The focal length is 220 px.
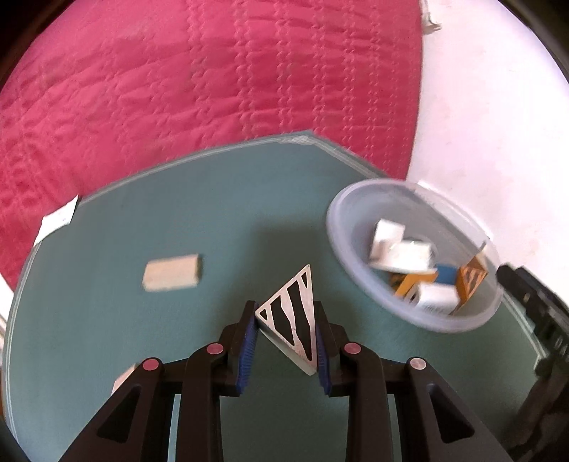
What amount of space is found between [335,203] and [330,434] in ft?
0.72

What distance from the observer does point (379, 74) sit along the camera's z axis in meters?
0.47

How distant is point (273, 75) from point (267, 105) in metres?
0.08

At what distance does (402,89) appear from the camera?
532 mm

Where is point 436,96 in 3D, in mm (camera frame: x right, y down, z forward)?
(577, -583, 529)

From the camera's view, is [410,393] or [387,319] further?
[387,319]

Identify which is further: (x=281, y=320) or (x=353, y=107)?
(x=353, y=107)

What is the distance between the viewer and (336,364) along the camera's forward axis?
0.07 meters

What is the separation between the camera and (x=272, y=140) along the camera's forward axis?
486mm

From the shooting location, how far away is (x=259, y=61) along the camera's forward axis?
1.200ft

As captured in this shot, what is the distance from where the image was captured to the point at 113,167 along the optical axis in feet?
1.22

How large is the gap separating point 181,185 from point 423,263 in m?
0.37

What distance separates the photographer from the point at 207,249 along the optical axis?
23.6 centimetres

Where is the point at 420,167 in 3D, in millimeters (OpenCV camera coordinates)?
(582, -352, 767)

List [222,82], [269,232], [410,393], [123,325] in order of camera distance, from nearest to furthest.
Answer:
[410,393] → [123,325] → [269,232] → [222,82]

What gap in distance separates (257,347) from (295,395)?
0.159ft

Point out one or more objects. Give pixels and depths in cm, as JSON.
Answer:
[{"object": "striped triangle block", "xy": [290, 322], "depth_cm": 9.8}, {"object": "pale wooden block", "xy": [171, 272], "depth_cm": 19.3}, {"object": "teal table", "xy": [178, 199], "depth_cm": 31.0}]

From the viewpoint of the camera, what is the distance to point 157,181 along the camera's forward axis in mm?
363
